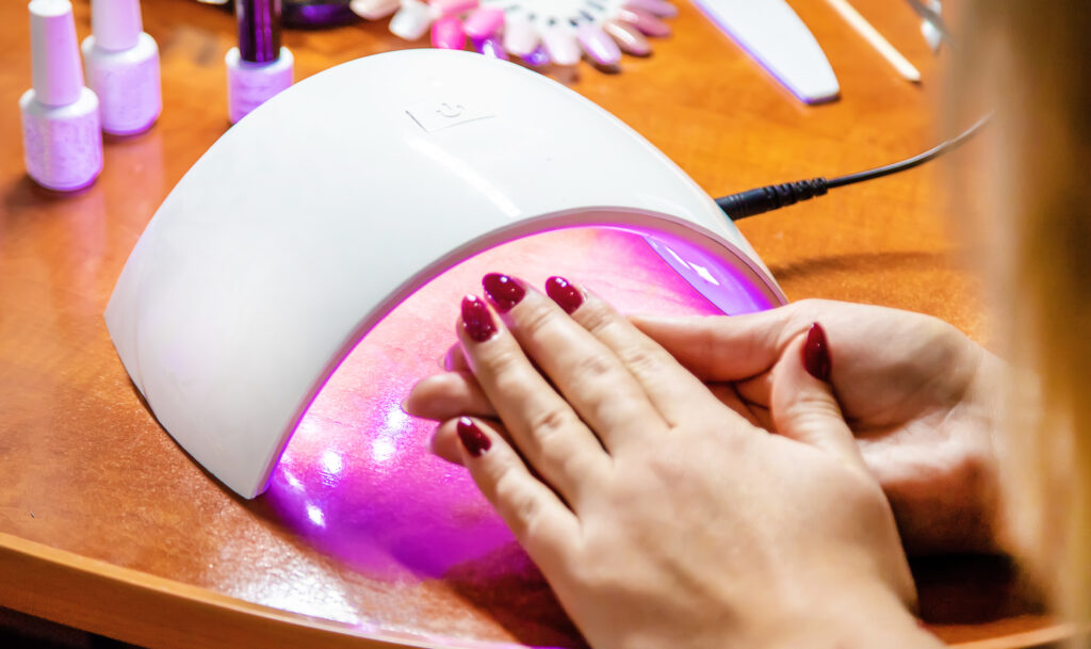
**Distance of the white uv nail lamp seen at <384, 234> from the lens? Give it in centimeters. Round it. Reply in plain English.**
The z-distance from the camera to the white uv nail lamp seen at <384, 234> is 50 cm.

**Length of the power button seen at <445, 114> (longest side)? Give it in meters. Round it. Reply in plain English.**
From one end to the other, the power button seen at <445, 114> is roughly 0.03 m.

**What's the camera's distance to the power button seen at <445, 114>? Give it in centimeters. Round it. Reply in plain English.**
The z-distance from the camera to the power button seen at <445, 114> is 53 cm.

